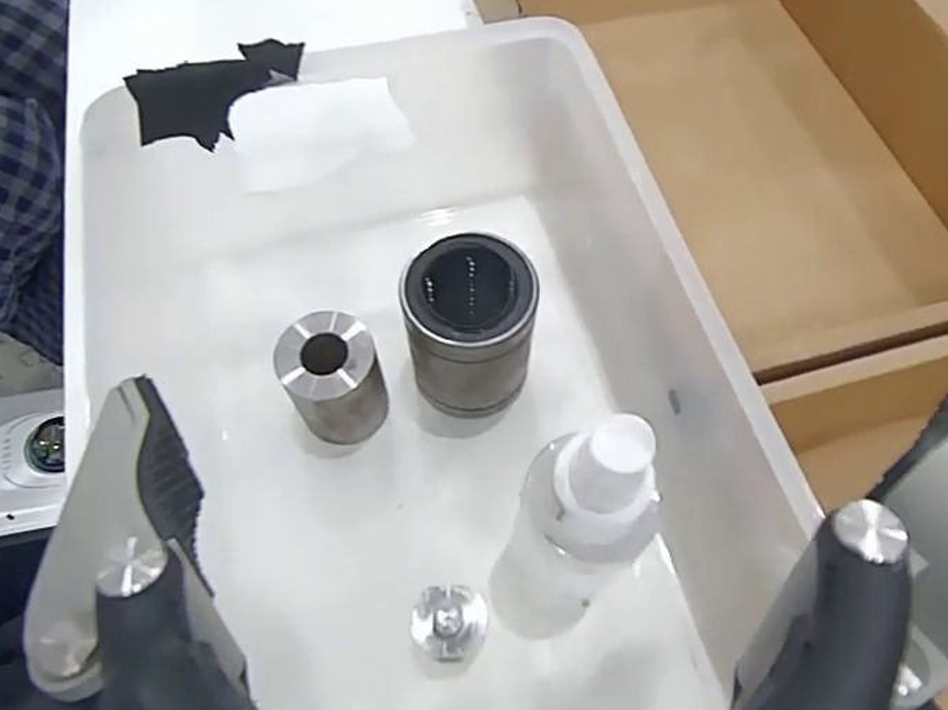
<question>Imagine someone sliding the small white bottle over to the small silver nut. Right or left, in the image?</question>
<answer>left</answer>
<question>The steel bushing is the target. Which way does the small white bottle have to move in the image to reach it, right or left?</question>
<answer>left</answer>
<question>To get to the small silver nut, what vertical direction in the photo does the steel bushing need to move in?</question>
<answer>down</answer>
